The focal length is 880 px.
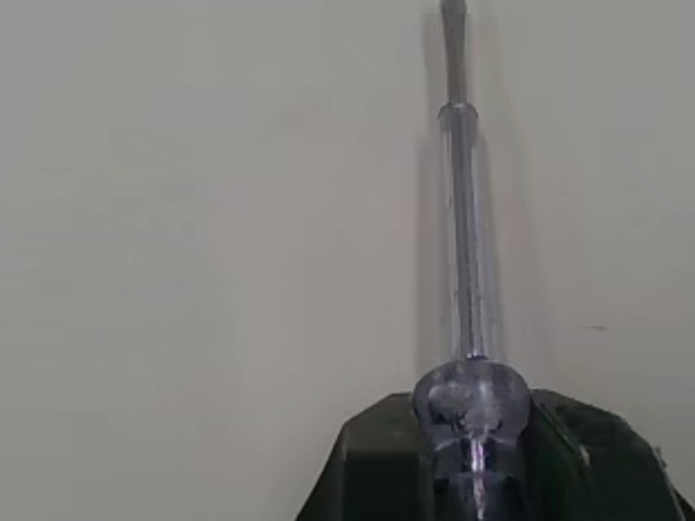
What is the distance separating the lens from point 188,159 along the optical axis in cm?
12.2

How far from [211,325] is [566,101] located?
0.057 m

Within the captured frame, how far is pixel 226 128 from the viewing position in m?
0.124

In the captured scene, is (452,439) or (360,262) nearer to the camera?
(452,439)

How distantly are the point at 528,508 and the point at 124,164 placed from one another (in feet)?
0.235

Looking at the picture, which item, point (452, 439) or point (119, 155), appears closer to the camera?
point (452, 439)

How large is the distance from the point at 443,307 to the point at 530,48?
0.043 m

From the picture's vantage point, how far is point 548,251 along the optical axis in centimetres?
11.0

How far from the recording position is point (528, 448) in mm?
87

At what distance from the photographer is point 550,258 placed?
4.32 inches

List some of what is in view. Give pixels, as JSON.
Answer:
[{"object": "clear-handled screwdriver", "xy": [457, 202]}]

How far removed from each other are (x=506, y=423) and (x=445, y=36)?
0.202 feet

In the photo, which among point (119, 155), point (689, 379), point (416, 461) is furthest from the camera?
point (119, 155)

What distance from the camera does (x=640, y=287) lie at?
0.349ft

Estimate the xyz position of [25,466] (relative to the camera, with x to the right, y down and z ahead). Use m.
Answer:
(-0.037, 0.024, 0.102)

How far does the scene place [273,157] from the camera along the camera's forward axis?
0.121 metres

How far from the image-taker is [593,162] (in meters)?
0.116

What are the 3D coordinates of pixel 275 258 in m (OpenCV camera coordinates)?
(-0.009, 0.000, 0.113)
